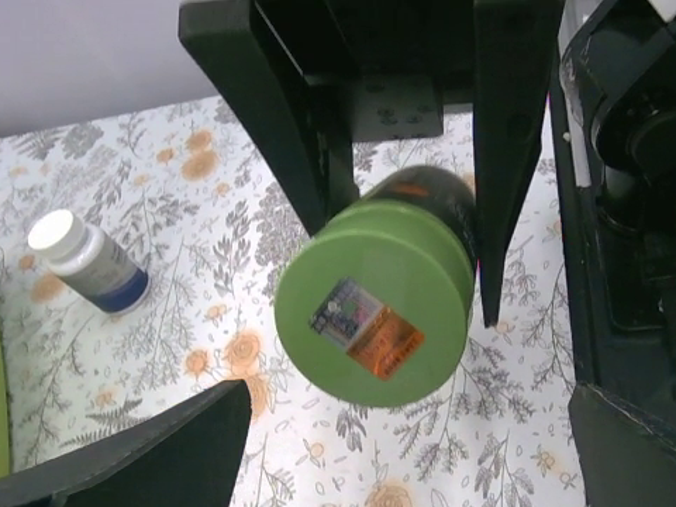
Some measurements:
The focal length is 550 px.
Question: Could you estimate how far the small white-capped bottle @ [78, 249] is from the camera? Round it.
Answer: around 42 centimetres

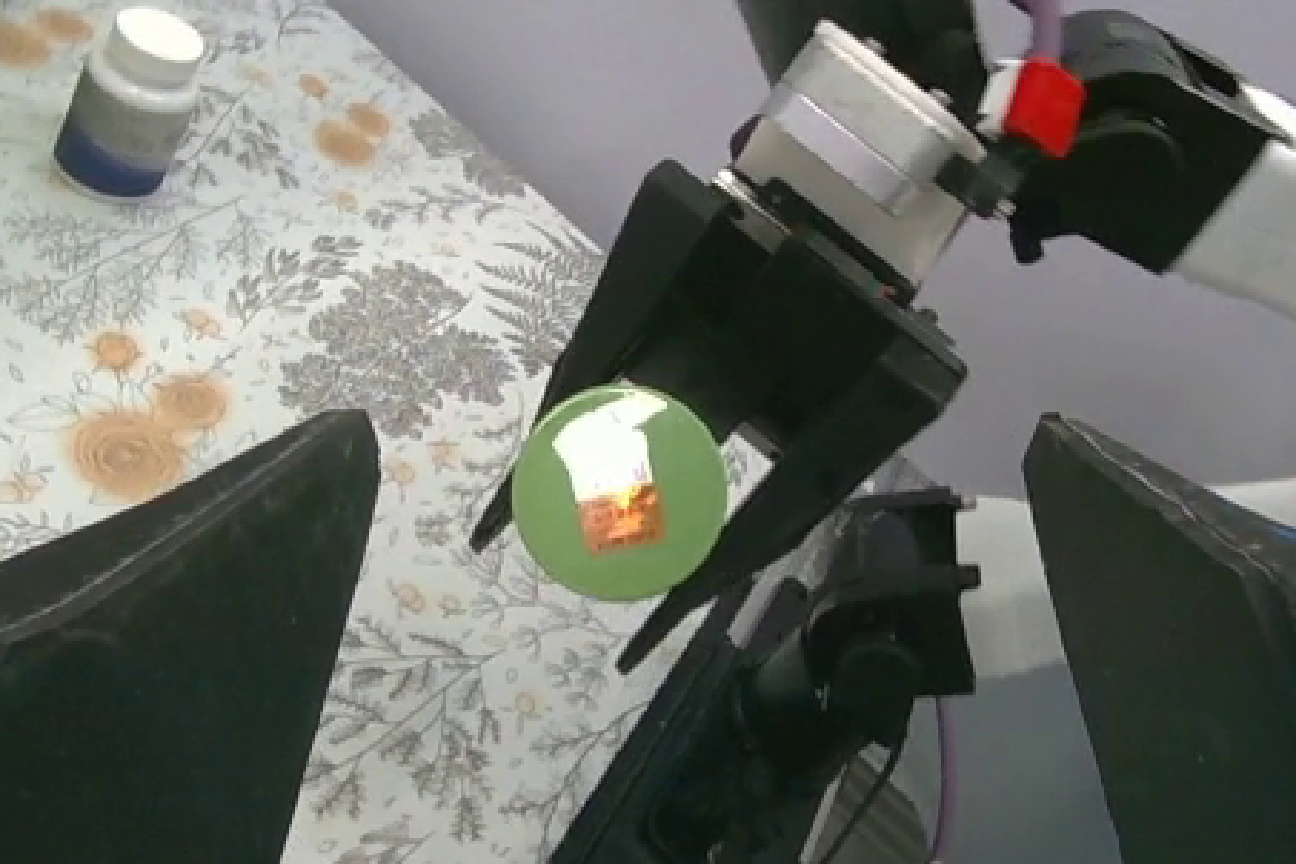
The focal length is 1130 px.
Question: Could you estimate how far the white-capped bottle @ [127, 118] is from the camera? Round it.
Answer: around 51 centimetres

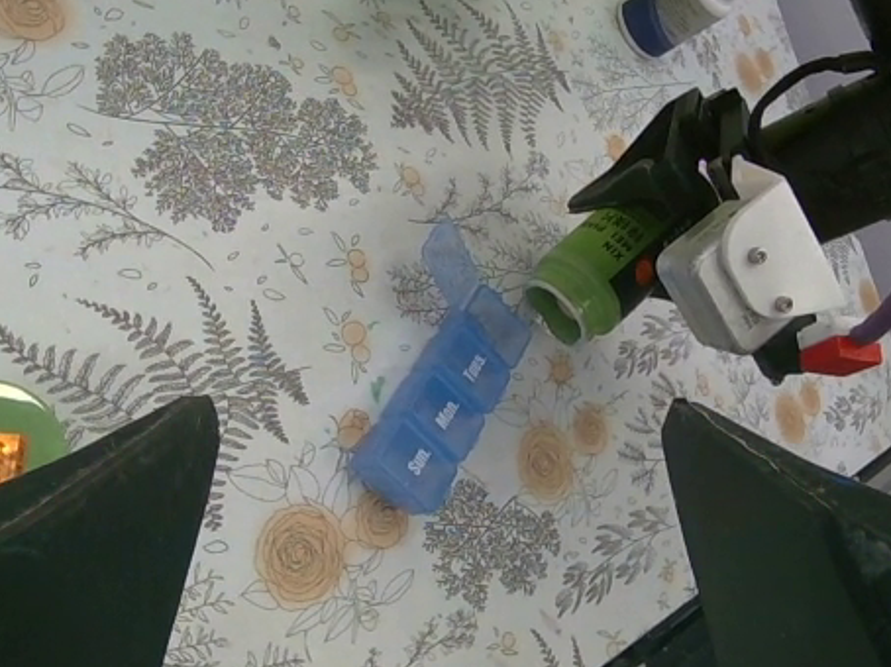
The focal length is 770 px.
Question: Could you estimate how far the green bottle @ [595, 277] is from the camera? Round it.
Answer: around 35 centimetres

